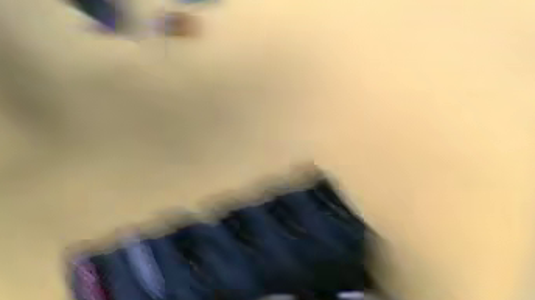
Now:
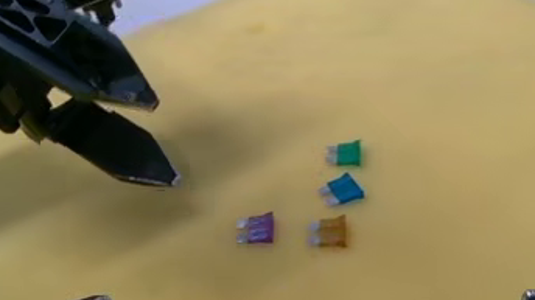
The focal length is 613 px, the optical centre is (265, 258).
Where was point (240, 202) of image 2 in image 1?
hidden
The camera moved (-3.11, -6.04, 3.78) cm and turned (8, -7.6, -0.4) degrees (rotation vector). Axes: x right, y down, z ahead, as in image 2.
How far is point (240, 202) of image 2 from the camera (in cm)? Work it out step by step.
Match in image 1: hidden, so can't triangulate
Depth ≈ 31.6 cm
